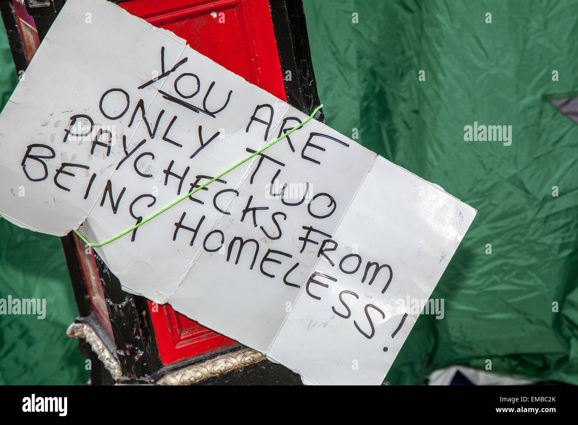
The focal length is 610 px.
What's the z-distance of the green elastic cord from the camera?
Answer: Looking through the camera, the green elastic cord is about 751 millimetres away.
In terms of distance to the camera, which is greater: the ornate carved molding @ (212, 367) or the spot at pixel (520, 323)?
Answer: Depth comparison of the ornate carved molding @ (212, 367) and the spot at pixel (520, 323): the farther is the spot at pixel (520, 323).
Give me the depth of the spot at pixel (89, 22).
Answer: The spot at pixel (89, 22) sits 724 millimetres from the camera.
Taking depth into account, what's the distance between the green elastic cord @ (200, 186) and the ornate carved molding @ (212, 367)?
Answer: Going straight from the green elastic cord @ (200, 186) to the ornate carved molding @ (212, 367) covers 289 millimetres.
